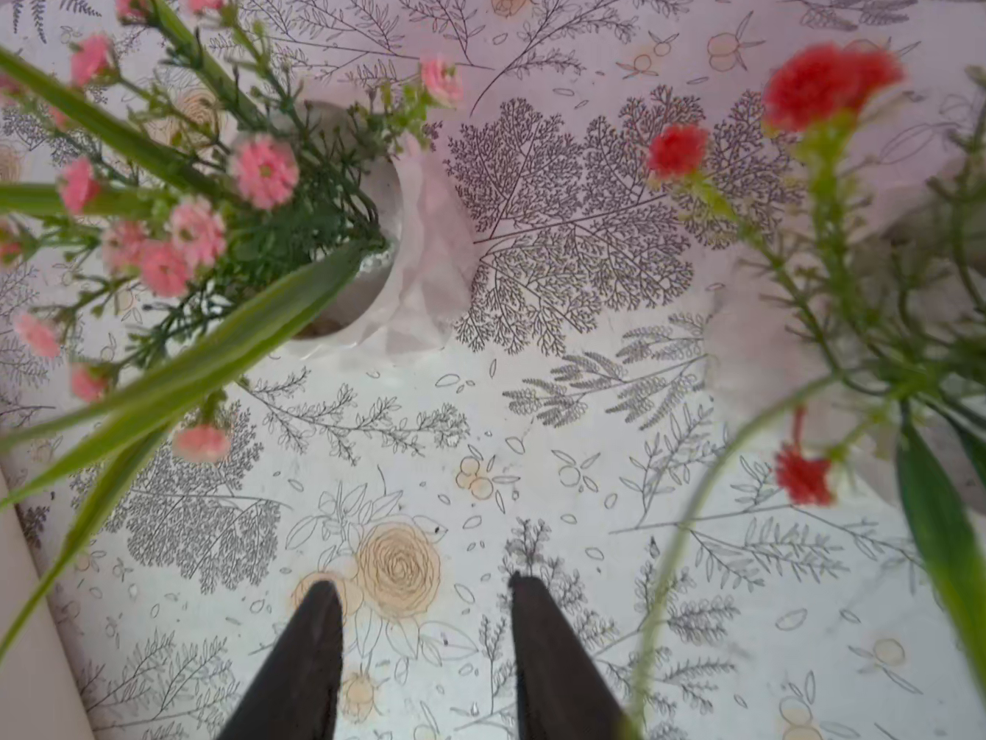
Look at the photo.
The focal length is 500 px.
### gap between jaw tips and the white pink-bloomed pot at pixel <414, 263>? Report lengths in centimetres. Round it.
Approximately 9 cm.

